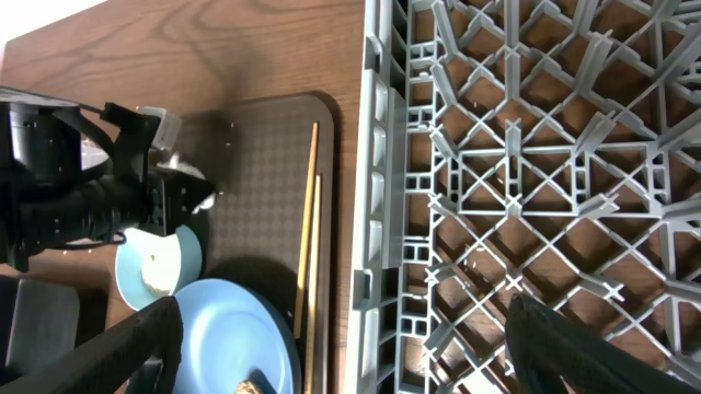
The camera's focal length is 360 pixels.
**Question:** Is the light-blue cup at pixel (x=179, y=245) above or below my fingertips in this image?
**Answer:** above

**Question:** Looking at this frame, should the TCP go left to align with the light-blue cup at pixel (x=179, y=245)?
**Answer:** yep

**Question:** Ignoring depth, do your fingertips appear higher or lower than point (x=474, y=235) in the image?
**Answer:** lower

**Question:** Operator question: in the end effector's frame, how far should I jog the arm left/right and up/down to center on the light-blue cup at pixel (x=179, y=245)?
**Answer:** left 20.3 cm and down 15.9 cm

